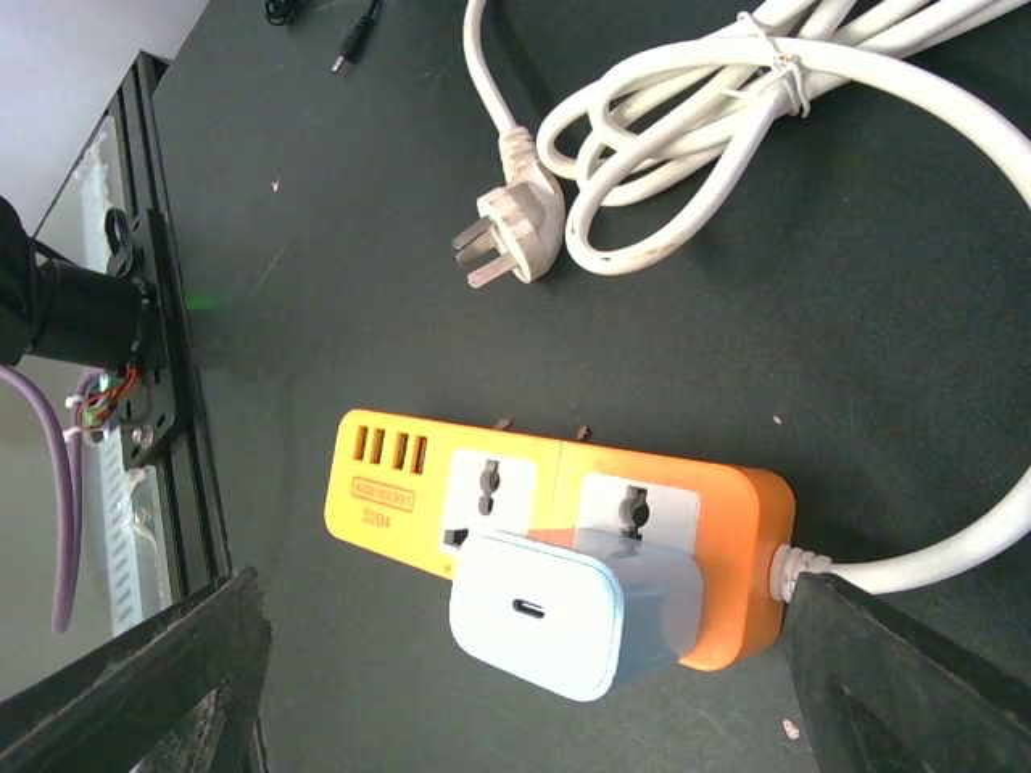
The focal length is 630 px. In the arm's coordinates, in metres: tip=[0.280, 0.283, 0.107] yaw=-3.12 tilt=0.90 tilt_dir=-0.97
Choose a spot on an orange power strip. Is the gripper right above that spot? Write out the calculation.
Orange power strip: pixel (484, 491)
Where the gripper would land: (613, 597)
Gap right in the image ~ -0.064 m
Gap up in the image ~ 0.027 m
Image right, in the arm's axes = (cos(yaw), sin(yaw)) = (cos(-3.12), sin(-3.12)) = (-1.000, -0.022)
Image up, in the arm's axes = (-sin(yaw), cos(yaw)) = (0.022, -1.000)
Move = gap right * image right + gap up * image up = -0.064 * (-1.000, -0.022) + 0.027 * (0.022, -1.000) = (0.065, -0.026) m
New position = tip + move = (0.280, 0.283) + (0.065, -0.026) = (0.345, 0.257) m
Distance to move = sqrt(0.065**2 + (-0.026)**2) = 0.070 m
Lined up (within 0.02 m)? 0.070 >= 0.02, so no
